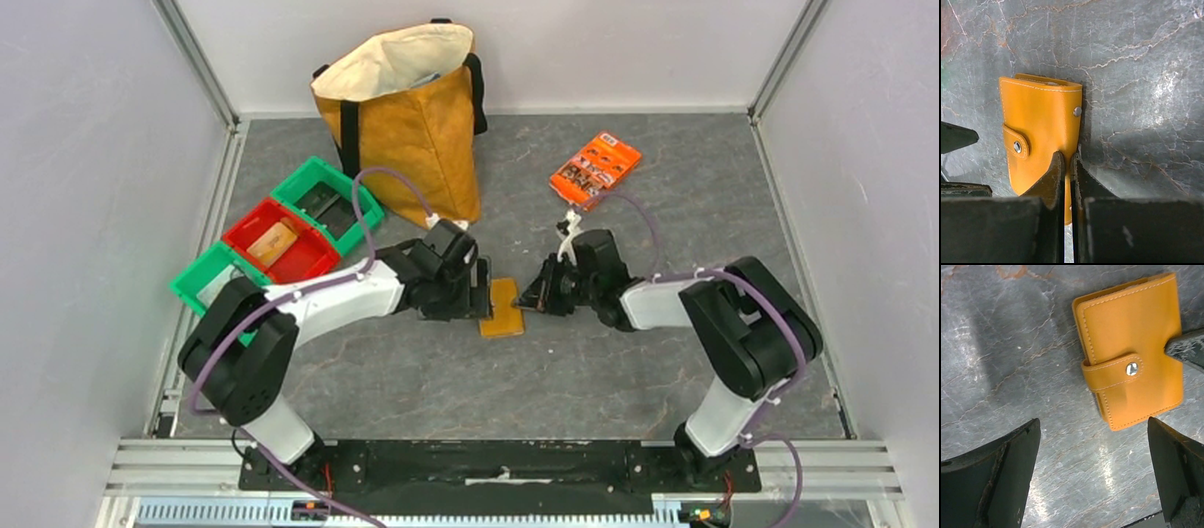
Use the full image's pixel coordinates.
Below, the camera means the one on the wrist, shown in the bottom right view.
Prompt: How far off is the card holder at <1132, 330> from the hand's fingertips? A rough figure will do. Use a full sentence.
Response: From the end effector fingertips to the card holder at <1132, 330> it is 7 cm.

